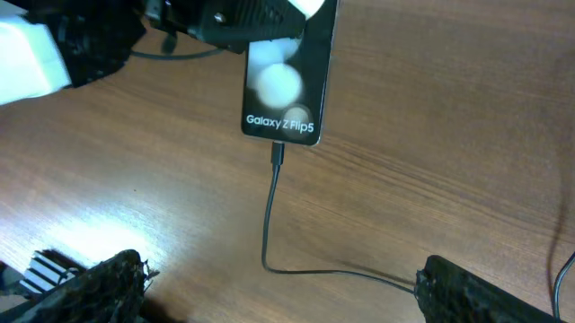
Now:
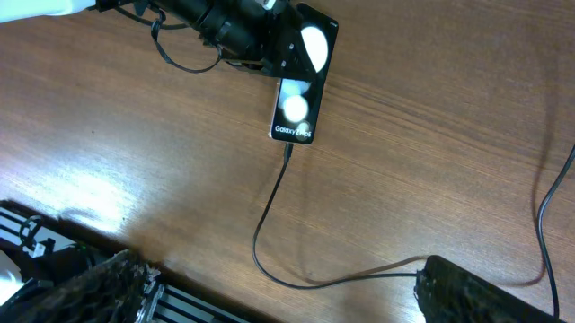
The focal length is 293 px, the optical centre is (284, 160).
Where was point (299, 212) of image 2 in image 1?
[324, 277]
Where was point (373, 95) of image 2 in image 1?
[394, 166]
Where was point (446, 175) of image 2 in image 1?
[471, 246]
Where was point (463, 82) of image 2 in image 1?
[480, 157]
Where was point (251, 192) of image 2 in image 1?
[277, 254]
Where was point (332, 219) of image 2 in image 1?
[357, 286]
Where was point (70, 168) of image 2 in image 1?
[111, 222]
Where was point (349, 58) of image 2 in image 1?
[371, 132]
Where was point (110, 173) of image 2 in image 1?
[146, 229]
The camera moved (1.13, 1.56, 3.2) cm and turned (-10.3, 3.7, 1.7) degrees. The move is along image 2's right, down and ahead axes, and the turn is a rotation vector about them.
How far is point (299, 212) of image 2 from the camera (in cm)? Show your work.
Same point in image 1: (324, 277)
Lens distortion: small
Corrected for the turn = (324, 277) rotated by (10.3, -3.7, -1.7) degrees = (306, 218)
Shift in x = 306 - 299 = 7 px, too small to triangulate
Estimated depth ≈ 40.9 cm
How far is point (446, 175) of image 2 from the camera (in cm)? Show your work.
Same point in image 1: (471, 246)
Lens distortion: small
Corrected for the turn = (471, 246) rotated by (10.3, -3.7, -1.7) degrees = (441, 184)
Shift in y = 184 - 175 = 9 px, too small to triangulate
Estimated depth ≈ 37.7 cm
